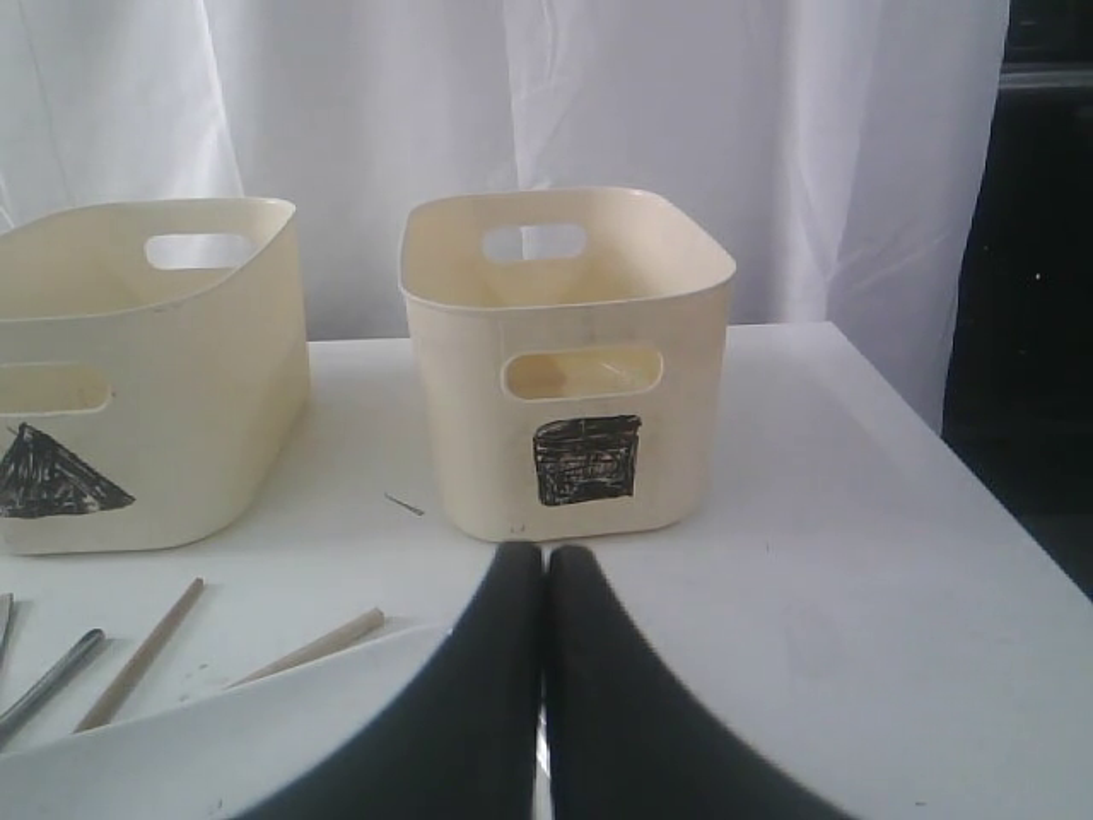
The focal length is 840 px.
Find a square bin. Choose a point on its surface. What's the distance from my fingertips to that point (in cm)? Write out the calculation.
Where the fingertips would meet: pixel (539, 597), depth ≈ 12.0 cm
Square bin: pixel (566, 340), depth ≈ 38.1 cm
Ahead = object depth - fingertip depth = 38.1 - 12.0 = 26.1 cm
Right of the fingertips ≈ 1.1 cm
Down from the fingertips ≈ -4.7 cm
Distance = √(ahead² + right² + down²) = √(26.1² + 1.1² + (-4.7)²) = 26.5 cm
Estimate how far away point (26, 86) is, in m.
0.715
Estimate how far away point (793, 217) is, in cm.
77.8
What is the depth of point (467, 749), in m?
0.068
